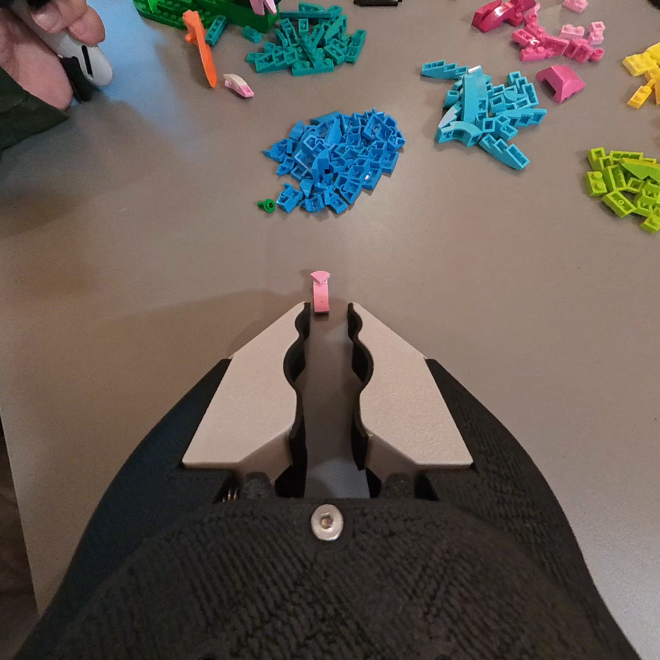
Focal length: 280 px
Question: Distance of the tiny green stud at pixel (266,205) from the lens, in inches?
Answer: Approx. 6.8 inches.

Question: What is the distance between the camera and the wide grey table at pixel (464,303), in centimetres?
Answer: Approx. 15.4 centimetres.

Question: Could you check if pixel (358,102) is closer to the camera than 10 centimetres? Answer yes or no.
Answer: No.

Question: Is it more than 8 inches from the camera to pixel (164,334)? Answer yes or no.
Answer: No.

